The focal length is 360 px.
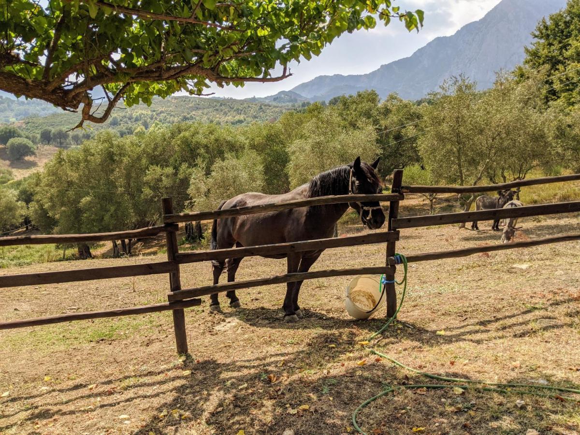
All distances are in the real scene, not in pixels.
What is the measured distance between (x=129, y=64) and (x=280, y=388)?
3738 mm

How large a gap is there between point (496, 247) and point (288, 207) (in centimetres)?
349

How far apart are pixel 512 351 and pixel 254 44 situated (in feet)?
15.2

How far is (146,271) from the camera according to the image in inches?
187

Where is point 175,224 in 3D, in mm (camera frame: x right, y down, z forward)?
(-1657, 95, 5172)

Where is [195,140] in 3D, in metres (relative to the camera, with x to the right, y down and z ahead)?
(-10.51, -8.56, 39.88)

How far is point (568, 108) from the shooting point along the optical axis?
27.5 metres

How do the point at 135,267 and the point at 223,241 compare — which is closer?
the point at 135,267

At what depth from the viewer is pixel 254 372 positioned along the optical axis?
439 centimetres

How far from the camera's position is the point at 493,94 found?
2394 cm

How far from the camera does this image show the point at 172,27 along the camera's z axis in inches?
137

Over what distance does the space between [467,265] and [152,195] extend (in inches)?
1303

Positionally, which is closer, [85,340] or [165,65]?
[165,65]

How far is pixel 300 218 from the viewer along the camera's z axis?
6.14 m

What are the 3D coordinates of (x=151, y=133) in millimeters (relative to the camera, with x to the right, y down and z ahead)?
(-16057, -9724, 41375)

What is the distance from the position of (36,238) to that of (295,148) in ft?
81.4

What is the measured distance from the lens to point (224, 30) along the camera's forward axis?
3748 mm

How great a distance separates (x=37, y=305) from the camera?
8891 mm

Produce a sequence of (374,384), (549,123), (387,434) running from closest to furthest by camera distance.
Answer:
(387,434) → (374,384) → (549,123)

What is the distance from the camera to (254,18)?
3562 millimetres

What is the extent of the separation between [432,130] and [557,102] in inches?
756

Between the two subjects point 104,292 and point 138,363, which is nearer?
point 138,363

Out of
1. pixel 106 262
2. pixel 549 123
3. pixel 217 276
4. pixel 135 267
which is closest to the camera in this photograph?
pixel 135 267
